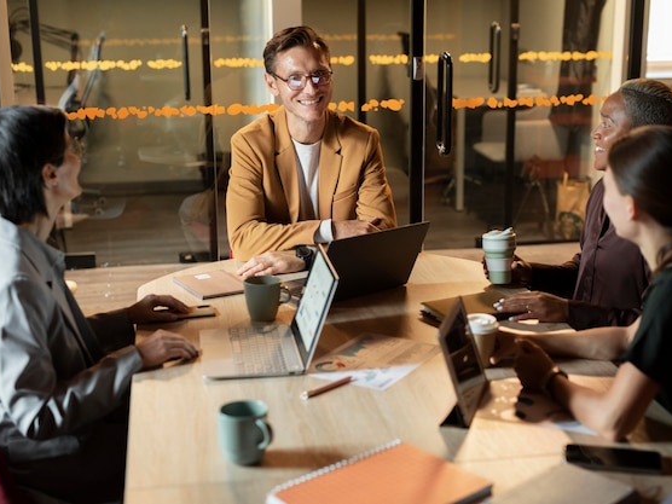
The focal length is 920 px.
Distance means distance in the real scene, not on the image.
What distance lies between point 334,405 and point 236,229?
1.28 meters

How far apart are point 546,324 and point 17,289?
1.15m

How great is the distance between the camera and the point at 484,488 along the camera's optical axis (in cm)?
133

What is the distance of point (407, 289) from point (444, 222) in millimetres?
3190

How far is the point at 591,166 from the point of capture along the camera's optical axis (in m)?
5.51

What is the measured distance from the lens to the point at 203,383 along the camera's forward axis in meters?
1.78

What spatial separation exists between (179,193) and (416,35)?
4.96 feet

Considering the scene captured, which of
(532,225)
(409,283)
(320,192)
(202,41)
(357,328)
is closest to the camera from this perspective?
(357,328)

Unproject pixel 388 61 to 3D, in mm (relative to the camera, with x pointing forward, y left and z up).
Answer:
(4950, -283, 1028)

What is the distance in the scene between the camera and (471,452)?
4.83 feet

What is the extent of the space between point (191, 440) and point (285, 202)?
1.51 meters

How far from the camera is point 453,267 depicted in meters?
2.65

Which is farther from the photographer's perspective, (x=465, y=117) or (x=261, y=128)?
(x=465, y=117)

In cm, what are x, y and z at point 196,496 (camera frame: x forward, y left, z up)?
(136, 21, -36)

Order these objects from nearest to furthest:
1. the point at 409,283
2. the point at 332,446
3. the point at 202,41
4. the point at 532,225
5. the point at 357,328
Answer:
the point at 332,446
the point at 357,328
the point at 409,283
the point at 202,41
the point at 532,225

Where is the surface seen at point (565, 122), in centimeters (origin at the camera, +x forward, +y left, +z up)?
(537, -134, 76)

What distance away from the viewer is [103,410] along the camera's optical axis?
177 centimetres

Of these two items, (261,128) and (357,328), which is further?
(261,128)

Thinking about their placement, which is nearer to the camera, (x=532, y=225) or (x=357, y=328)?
(x=357, y=328)

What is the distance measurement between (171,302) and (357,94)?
9.88 ft

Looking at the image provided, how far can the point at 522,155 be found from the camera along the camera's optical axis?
5465mm

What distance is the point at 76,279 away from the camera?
486 centimetres

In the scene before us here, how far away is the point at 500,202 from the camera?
5588 millimetres
